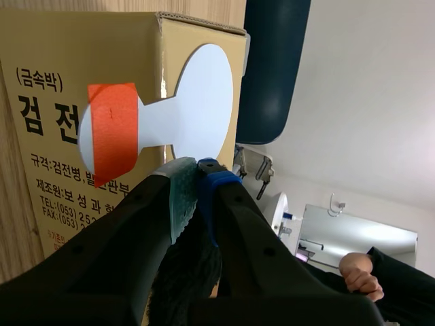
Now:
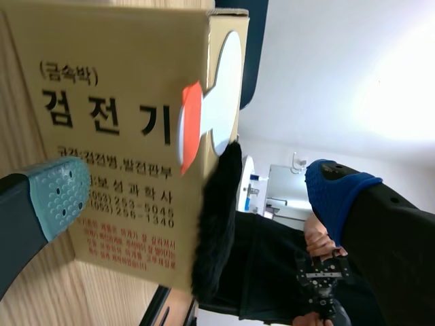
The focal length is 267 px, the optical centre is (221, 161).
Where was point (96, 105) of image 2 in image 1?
[62, 112]
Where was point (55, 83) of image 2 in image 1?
[28, 89]
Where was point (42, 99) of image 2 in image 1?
[18, 105]
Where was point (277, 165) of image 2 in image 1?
[313, 205]
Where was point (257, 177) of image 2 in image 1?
[290, 216]
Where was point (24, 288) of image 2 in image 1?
out of view
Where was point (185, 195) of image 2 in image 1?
hidden
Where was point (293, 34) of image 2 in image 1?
[333, 72]
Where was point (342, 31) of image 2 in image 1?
[386, 71]
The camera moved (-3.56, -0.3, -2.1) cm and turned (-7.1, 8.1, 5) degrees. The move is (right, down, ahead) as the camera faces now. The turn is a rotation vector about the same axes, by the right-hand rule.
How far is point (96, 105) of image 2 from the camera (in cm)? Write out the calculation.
In image 1: (62, 112)
Lens distortion: small
Corrected for the turn = (62, 112) rotated by (7.1, -8.1, -5) degrees = (-6, 88)
Disparity in x = -6 - 96 = -102 px
Pixels from centre = -6 - 221 = -227 px
Depth = (focal length * move right - pixels from centre * move ahead) / disparity = (267 * (-3.56) - (-227) * (-2.1)) / (-102) = (-950.52 - 476.7) / (-102) = -1427.22 / (-102) = 14.0 cm
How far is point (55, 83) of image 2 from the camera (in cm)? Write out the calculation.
In image 1: (28, 89)
Lens distortion: small
Corrected for the turn = (28, 89) rotated by (7.1, -8.1, -5) degrees = (-55, 62)
Disparity in x = -55 - 55 = -110 px
Pixels from centre = -55 - 221 = -276 px
Depth = (focal length * move right - pixels from centre * move ahead) / disparity = (267 * (-3.56) - (-276) * (-2.1)) / (-110) = (-950.52 - 579.6) / (-110) = -1530.12 / (-110) = 13.9 cm
